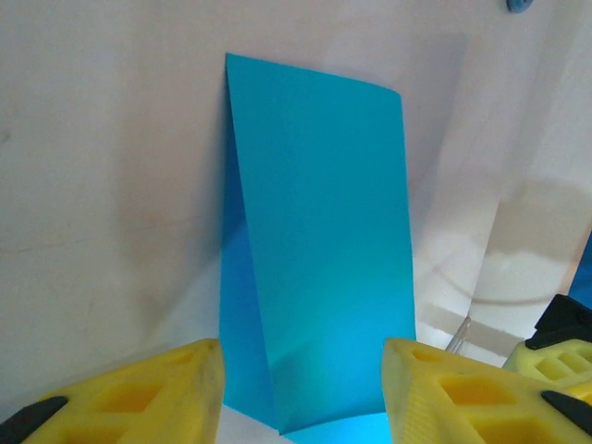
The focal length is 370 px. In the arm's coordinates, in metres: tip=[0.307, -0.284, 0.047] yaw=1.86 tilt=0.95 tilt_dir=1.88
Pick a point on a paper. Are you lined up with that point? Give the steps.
Paper: pixel (317, 287)
Where the gripper would land if it went straight down: (271, 340)
Gap right in the picture: about 0.021 m
Gap up in the picture: about 0.006 m
Picture right, in the arm's axes = (cos(yaw), sin(yaw)) = (cos(1.86), sin(1.86)) = (-0.285, 0.958)
Picture up, in the arm's axes = (-sin(yaw), cos(yaw)) = (-0.958, -0.285)
Move = gap right * picture right + gap up * picture up = 0.021 * (-0.285, 0.958) + 0.006 * (-0.958, -0.285) = (-0.012, 0.018) m
Target = tip + move = (0.307, -0.284) + (-0.012, 0.018) = (0.295, -0.266) m
Distance to move = sqrt((-0.012)^2 + 0.018^2) = 0.022 m
Lined up (within 0.02 m)? 0.022 >= 0.02, so no
